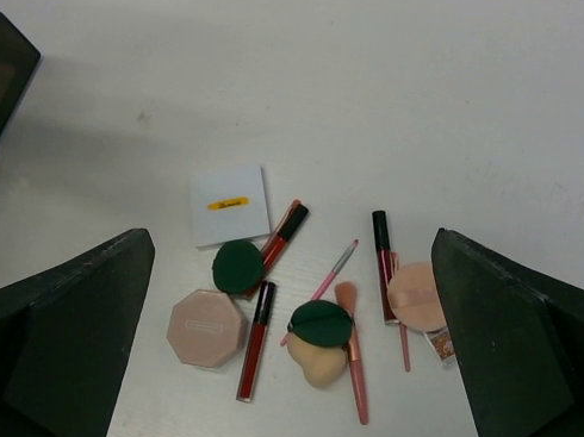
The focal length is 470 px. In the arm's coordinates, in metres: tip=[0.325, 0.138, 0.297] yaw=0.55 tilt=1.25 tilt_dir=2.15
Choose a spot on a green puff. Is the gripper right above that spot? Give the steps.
Green puff: pixel (321, 323)
Spot straight below the gripper: (323, 320)
Gap right in the picture ≈ -0.001 m
Gap up in the picture ≈ -0.002 m
Picture right, in the arm's axes = (cos(yaw), sin(yaw)) = (cos(0.55), sin(0.55)) = (0.853, 0.523)
Picture up, in the arm's axes = (-sin(yaw), cos(yaw)) = (-0.523, 0.853)
Move = gap right * picture right + gap up * picture up = -0.001 * (0.853, 0.523) + (-0.002) * (-0.523, 0.853) = (0.000, -0.002) m
Goal = tip + move = (0.325, 0.138) + (0.000, -0.002) = (0.325, 0.136) m
Length of the move = sqrt(0.000^2 + (-0.002)^2) = 0.002 m
Lined up (within 0.02 m)? 0.002 < 0.02, so yes
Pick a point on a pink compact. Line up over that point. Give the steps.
Pink compact: pixel (206, 324)
Spot straight below the gripper: (323, 320)
Gap right in the picture ≈ -0.100 m
Gap up in the picture ≈ -0.002 m
Picture right, in the arm's axes = (cos(yaw), sin(yaw)) = (cos(0.55), sin(0.55)) = (0.853, 0.523)
Picture up, in the arm's axes = (-sin(yaw), cos(yaw)) = (-0.523, 0.853)
Move = gap right * picture right + gap up * picture up = -0.100 * (0.853, 0.523) + (-0.002) * (-0.523, 0.853) = (-0.084, -0.054) m
Goal = tip + move = (0.325, 0.138) + (-0.084, -0.054) = (0.241, 0.084) m
Length of the move = sqrt((-0.084)^2 + (-0.054)^2) = 0.100 m
Lined up before moving (within 0.02 m)? 0.100 >= 0.02, so no
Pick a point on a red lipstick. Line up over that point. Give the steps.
Red lipstick: pixel (267, 288)
Spot straight below the gripper: (323, 320)
Gap right in the picture ≈ -0.050 m
Gap up in the picture ≈ 0.031 m
Picture right, in the arm's axes = (cos(yaw), sin(yaw)) = (cos(0.55), sin(0.55)) = (0.853, 0.523)
Picture up, in the arm's axes = (-sin(yaw), cos(yaw)) = (-0.523, 0.853)
Move = gap right * picture right + gap up * picture up = -0.050 * (0.853, 0.523) + 0.031 * (-0.523, 0.853) = (-0.059, 0.000) m
Goal = tip + move = (0.325, 0.138) + (-0.059, 0.000) = (0.266, 0.138) m
Length of the move = sqrt((-0.059)^2 + 0.000^2) = 0.059 m
Lined up before moving (within 0.02 m)? 0.059 >= 0.02, so no
